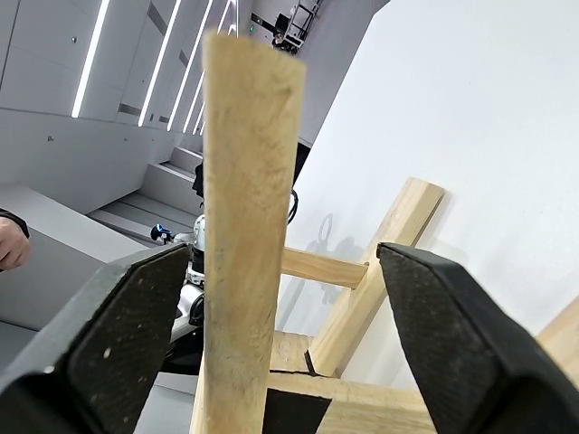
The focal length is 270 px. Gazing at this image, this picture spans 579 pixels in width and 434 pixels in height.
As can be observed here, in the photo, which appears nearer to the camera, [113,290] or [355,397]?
[113,290]

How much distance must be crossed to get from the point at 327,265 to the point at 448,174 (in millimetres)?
148

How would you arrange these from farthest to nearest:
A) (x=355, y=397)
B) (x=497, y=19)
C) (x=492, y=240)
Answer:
(x=497, y=19)
(x=492, y=240)
(x=355, y=397)

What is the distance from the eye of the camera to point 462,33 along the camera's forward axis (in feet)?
1.059

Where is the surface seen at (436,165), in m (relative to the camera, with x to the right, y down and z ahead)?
(0.157, -0.072, 0.287)

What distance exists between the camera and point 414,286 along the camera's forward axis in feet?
0.254

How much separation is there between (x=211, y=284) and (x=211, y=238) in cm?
1.4

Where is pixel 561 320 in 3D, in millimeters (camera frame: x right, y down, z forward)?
(150, 47, 148)

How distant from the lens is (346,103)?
62.6 centimetres

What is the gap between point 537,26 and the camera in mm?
228

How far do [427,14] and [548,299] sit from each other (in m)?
0.462

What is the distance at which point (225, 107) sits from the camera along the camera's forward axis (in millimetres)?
60

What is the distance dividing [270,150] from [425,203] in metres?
0.232

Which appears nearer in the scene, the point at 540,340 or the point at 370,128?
the point at 540,340

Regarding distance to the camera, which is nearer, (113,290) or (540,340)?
(113,290)

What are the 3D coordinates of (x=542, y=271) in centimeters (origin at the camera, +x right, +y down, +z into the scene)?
(15.5, 2.2, 16.6)

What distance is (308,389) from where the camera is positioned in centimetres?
11.7

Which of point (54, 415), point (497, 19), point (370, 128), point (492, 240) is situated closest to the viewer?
point (54, 415)

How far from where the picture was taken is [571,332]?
0.142 m

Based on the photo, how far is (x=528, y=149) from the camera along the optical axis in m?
0.202

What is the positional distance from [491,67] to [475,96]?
2.8cm

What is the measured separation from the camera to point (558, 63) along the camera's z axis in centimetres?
20.1

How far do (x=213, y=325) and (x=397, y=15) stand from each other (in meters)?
0.667
